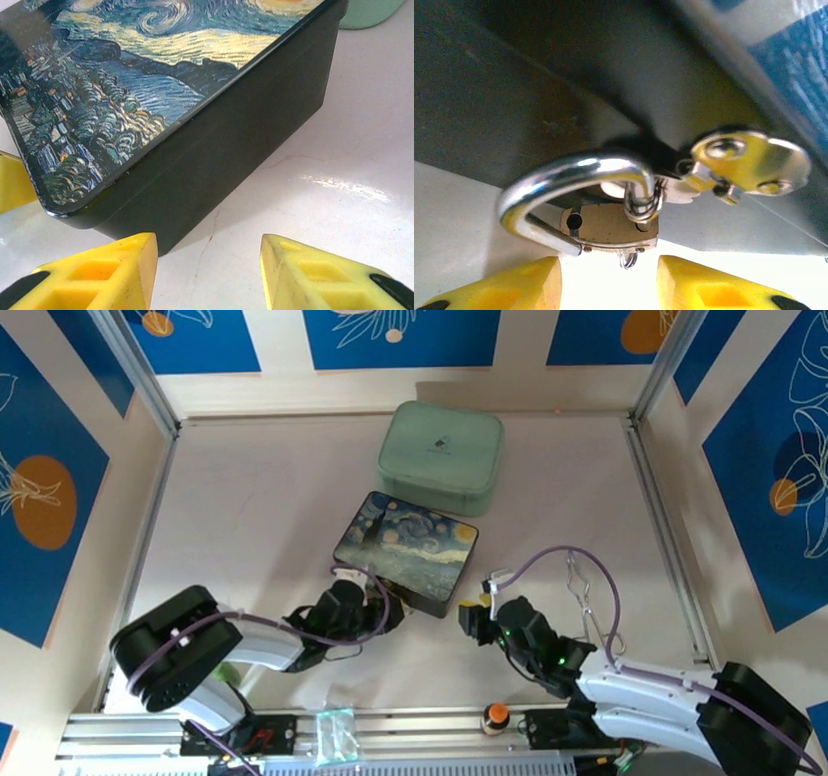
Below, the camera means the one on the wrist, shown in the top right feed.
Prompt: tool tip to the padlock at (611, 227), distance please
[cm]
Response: ~1.4 centimetres

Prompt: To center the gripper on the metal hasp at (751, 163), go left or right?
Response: Right

